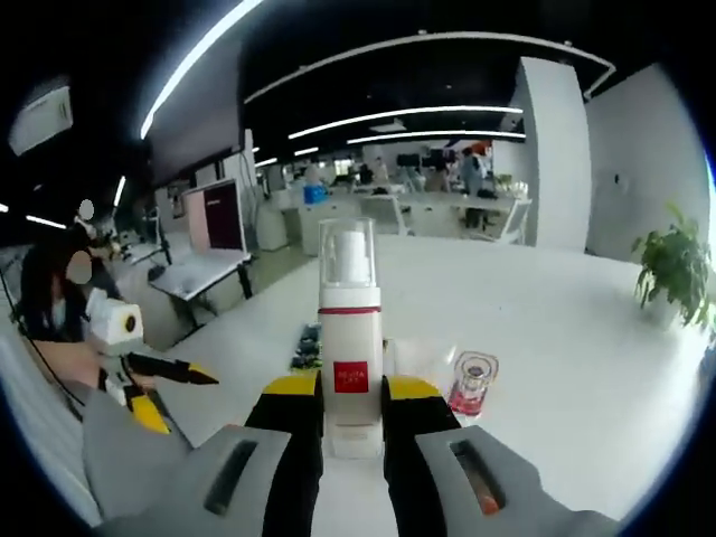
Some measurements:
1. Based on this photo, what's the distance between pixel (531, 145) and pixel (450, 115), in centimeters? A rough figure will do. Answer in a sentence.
Measured point to point, pixel (531, 145) and pixel (450, 115) are 255 centimeters apart.
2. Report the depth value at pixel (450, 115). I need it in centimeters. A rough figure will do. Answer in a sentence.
From where the picture was taken, pixel (450, 115) is about 380 centimeters away.
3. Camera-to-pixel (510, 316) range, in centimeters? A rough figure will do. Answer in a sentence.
The distance from the camera to pixel (510, 316) is 47 centimeters.
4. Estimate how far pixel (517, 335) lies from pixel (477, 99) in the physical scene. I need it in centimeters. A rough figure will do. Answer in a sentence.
Going straight from pixel (477, 99) to pixel (517, 335) covers 471 centimeters.
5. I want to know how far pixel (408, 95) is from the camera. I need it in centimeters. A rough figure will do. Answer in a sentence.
The distance between the lens and pixel (408, 95) is 333 centimeters.
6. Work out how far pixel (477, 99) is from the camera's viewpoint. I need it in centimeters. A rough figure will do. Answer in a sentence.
The estimated depth of pixel (477, 99) from the camera is 313 centimeters.
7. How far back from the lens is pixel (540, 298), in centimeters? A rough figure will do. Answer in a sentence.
From where the picture was taken, pixel (540, 298) is about 51 centimeters away.
